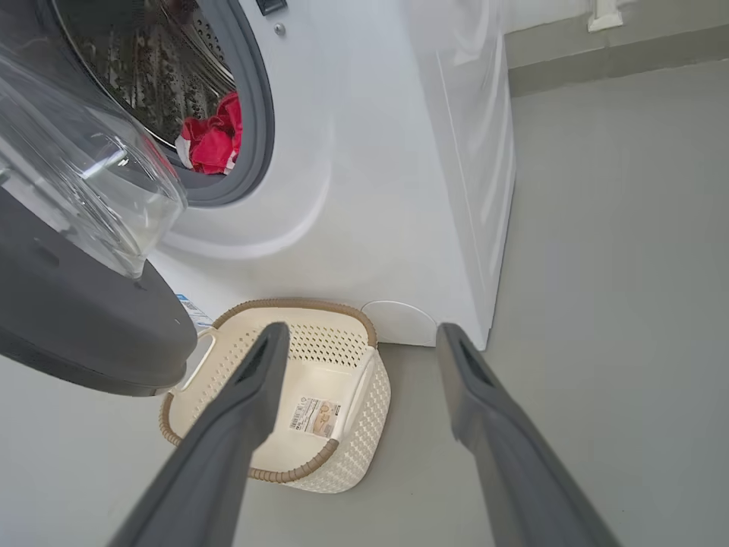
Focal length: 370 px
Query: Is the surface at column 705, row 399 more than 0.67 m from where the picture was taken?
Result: Nope.
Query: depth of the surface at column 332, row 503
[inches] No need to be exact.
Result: Roughly 19 in.
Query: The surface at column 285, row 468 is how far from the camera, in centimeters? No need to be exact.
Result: The camera is 52 cm from the surface at column 285, row 468.
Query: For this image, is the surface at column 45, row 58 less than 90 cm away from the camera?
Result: Yep.
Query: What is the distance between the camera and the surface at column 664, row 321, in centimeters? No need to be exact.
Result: 49 cm from the camera.
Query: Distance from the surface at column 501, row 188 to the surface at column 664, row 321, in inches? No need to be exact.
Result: It comes to 12 in.
